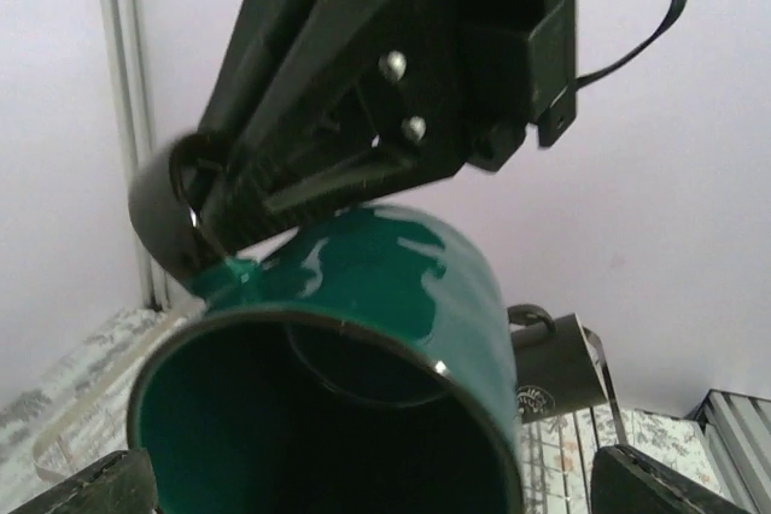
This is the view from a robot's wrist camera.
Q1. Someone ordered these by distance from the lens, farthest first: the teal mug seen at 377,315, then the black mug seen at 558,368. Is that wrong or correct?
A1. Wrong

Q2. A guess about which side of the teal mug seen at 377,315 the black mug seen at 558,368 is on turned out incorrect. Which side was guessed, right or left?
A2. Left

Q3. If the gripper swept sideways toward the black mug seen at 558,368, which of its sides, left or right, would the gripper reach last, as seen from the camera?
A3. Right

